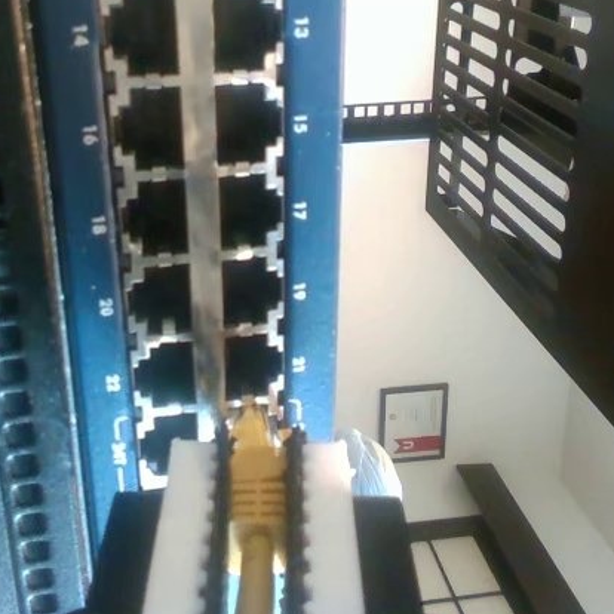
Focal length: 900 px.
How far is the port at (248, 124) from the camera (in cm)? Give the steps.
True size ≈ 1.2 cm
Endpoints: (247, 85), (250, 162)
Size in the image = √((250 - 247)² + (162 - 85)²) = 77 px
Depth = focal length · true size / size in the image = 900 · 1.2 / 77 = 14.0 cm
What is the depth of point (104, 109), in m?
0.13
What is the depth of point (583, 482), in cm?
476.5
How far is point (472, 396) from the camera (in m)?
4.64
